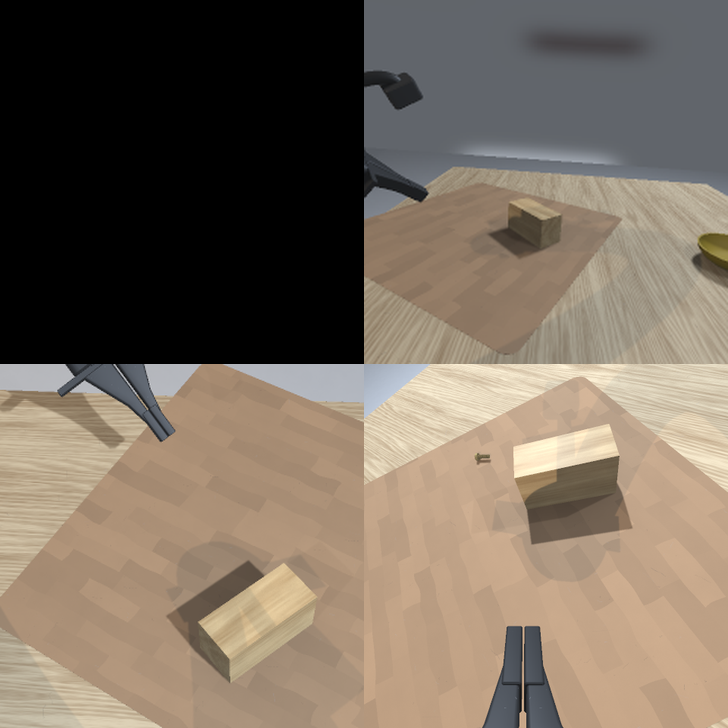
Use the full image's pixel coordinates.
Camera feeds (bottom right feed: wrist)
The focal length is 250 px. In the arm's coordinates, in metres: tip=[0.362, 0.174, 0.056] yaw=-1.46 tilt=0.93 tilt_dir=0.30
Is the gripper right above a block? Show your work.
Block: at (566, 467)
Spot straight below the gripper: (551, 656)
Offset right in the picture ≈ 0.028 m
Offset up in the picture ≈ 0.154 m
Picture right, in the arm's axes = (cos(yaw), sin(yaw)) = (cos(-1.46), sin(-1.46)) = (0.111, -0.994)
Picture up, in the arm's axes = (-sin(yaw), cos(yaw)) = (0.994, 0.111)
Move = offset right × picture right + offset up × picture up = 0.028 × (0.111, -0.994) + 0.154 × (0.994, 0.111) = (0.156, -0.011) m
Target = tip + move = (0.362, 0.174) + (0.156, -0.011) = (0.518, 0.163) m
Distance to move = √(0.156² + (-0.011)²) = 0.156 m
Lined up (within 0.02 m)? 0.156 ≥ 0.02, so no
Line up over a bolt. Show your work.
Bolt: at (481, 456)
Spot straight below the gripper: (551, 656)
Offset right in the picture ≈ -0.082 m
Offset up in the picture ≈ 0.245 m
Picture right, in the arm's axes = (cos(yaw), sin(yaw)) = (cos(-1.46), sin(-1.46)) = (0.111, -0.994)
Picture up, in the arm's axes = (-sin(yaw), cos(yaw)) = (0.994, 0.111)
Move = offset right × picture right + offset up × picture up = -0.082 × (0.111, -0.994) + 0.245 × (0.994, 0.111) = (0.234, 0.109) m
Target = tip + move = (0.362, 0.174) + (0.234, 0.109) = (0.596, 0.283) m
Distance to move = √(0.234² + 0.109²) = 0.258 m
Lined up to begin with (within 0.02 m)? 0.258 ≥ 0.02, so no
